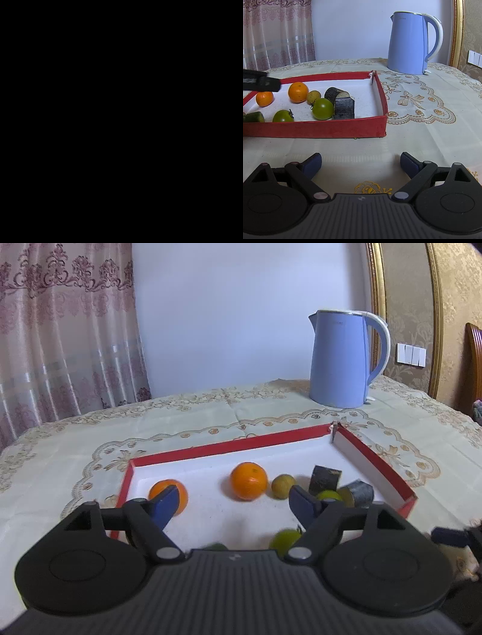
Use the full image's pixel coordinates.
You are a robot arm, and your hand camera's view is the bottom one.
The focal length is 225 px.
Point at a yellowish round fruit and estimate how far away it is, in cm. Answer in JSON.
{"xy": [283, 486], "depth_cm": 24.1}
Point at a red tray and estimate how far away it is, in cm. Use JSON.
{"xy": [373, 459], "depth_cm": 25.4}
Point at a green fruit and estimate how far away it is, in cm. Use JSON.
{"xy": [285, 540], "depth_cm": 16.7}
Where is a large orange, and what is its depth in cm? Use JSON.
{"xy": [248, 480], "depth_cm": 23.6}
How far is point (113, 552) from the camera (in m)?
0.055
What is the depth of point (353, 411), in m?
0.459
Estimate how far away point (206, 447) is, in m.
0.305
